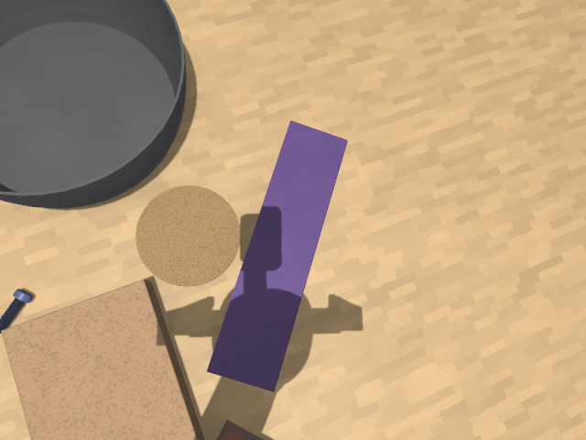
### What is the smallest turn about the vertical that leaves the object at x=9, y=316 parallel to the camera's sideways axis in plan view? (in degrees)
61 degrees

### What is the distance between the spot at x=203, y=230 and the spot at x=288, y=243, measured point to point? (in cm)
14.8 centimetres

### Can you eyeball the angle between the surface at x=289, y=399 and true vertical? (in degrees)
90 degrees

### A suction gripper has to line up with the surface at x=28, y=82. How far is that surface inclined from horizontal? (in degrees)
0 degrees

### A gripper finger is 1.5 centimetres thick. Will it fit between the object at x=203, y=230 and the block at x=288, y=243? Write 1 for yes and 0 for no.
0

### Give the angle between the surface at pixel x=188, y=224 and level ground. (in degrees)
0 degrees

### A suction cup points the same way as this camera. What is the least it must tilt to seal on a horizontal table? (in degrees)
15 degrees

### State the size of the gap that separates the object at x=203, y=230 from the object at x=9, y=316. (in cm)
9.9 centimetres

